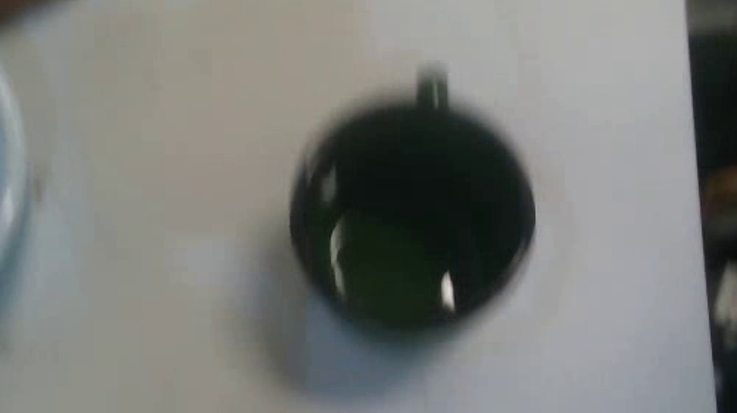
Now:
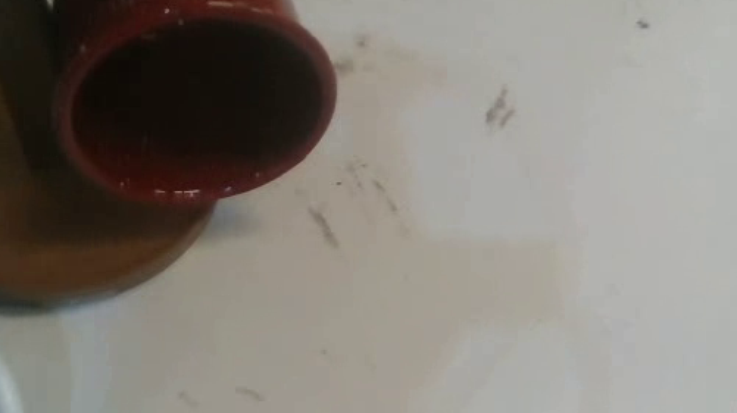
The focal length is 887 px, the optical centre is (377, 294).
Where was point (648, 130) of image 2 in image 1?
out of view
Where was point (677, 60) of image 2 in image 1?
out of view
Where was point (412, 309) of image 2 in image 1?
[330, 3]
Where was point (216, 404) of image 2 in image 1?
[180, 115]
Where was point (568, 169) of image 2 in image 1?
out of view
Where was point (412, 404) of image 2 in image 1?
[345, 83]
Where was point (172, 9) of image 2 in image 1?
out of view
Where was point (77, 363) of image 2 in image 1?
[56, 105]
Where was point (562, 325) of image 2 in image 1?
out of view
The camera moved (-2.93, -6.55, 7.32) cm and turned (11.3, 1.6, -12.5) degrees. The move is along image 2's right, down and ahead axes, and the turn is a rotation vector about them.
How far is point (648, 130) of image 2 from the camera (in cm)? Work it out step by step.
Match in image 1: out of view, so can't triangulate
Estimated depth ≈ 45.3 cm
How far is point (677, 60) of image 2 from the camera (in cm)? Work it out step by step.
Match in image 1: out of view, so can't triangulate
Estimated depth ≈ 47.5 cm
